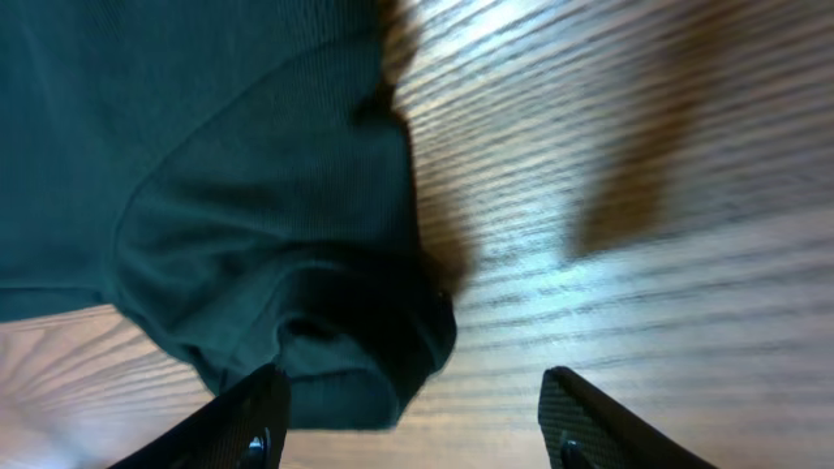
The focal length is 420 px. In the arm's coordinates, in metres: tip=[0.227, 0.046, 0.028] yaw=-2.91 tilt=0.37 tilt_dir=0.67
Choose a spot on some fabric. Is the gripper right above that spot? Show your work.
Fabric: at (206, 190)
Spot straight below the gripper: (460, 275)
Gap right in the image ~ -0.081 m
Gap up in the image ~ 0.020 m
Image right, in the arm's axes = (cos(yaw), sin(yaw)) = (cos(-2.91), sin(-2.91)) = (-0.973, -0.230)
Image up, in the arm's axes = (-sin(yaw), cos(yaw)) = (0.230, -0.973)
Move = gap right * image right + gap up * image up = -0.081 * (-0.973, -0.230) + 0.020 * (0.230, -0.973) = (0.083, -0.001) m
Target = tip + move = (0.227, 0.046) + (0.083, -0.001) = (0.310, 0.045) m
Distance to move = sqrt(0.083**2 + (-0.001)**2) = 0.083 m
Lined up (within 0.02 m)? 0.083 >= 0.02, so no
